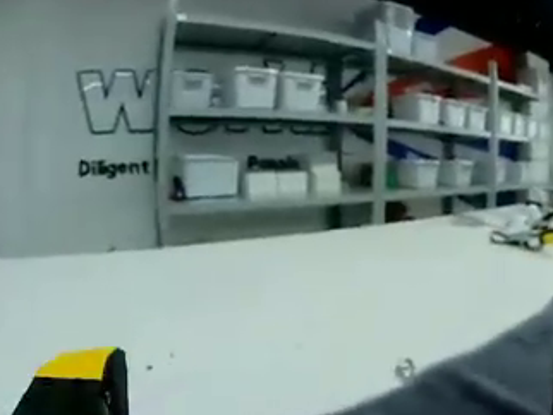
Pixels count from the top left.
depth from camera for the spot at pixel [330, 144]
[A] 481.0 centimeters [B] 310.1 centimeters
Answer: B
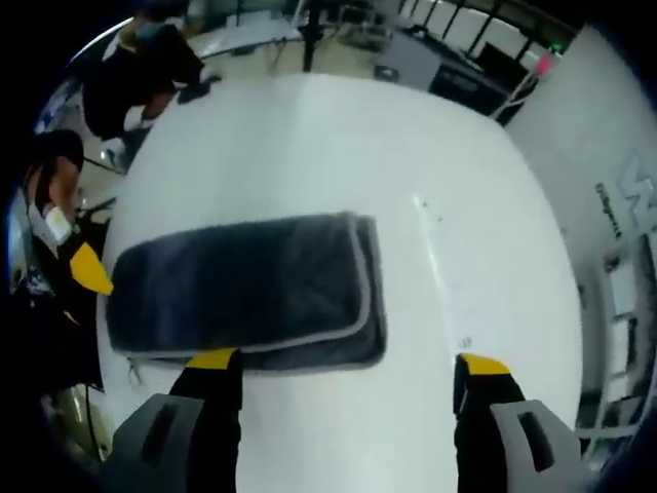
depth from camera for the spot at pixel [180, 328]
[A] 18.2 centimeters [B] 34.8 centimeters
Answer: A
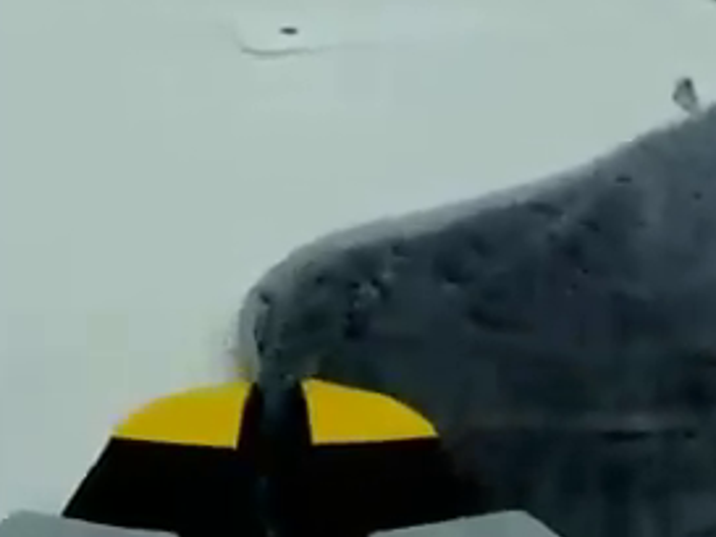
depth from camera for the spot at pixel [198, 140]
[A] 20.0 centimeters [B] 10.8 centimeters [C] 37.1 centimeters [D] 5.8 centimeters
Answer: A
